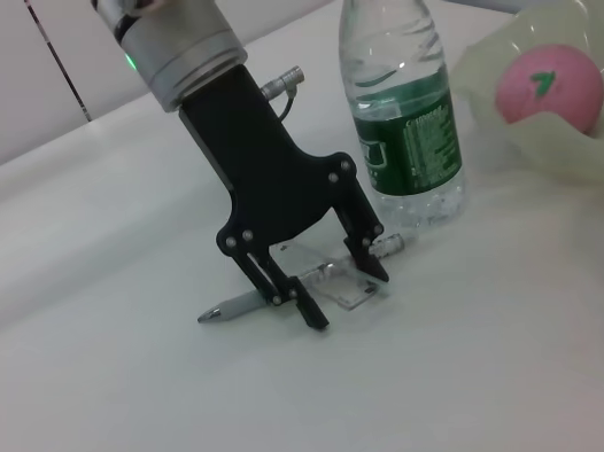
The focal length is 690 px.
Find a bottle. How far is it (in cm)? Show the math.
Pixel: (393, 60)
Endpoints: (355, 119), (451, 100)
Apparent span = sqrt((451 - 355)^2 + (119 - 100)^2) = 98 px
Physical span ≈ 5.6 cm
Depth = focal length * physical span / apparent span = 690 * 5.6 / 98 = 39.4 cm
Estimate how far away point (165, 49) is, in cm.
33.9
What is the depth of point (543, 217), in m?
0.42
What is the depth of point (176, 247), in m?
0.53
